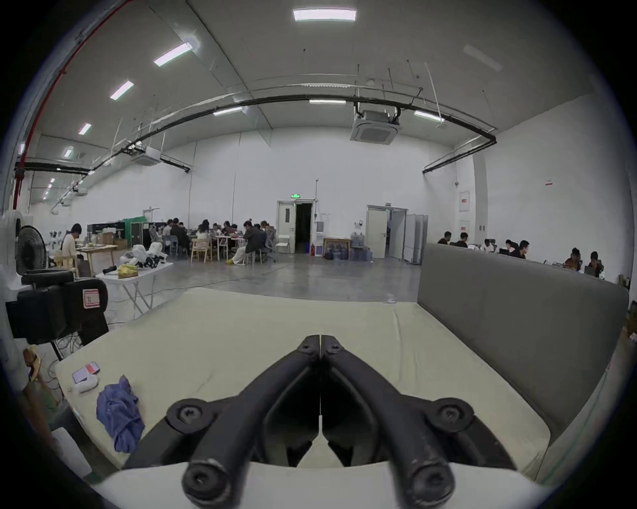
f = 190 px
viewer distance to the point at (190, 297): 125.6 centimeters.
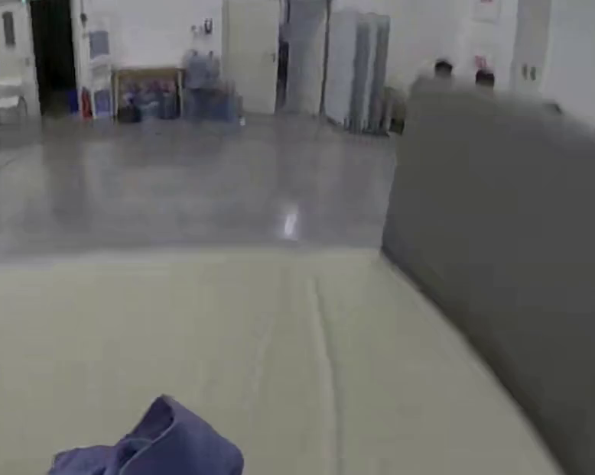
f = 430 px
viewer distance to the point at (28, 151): 397.0 centimeters.
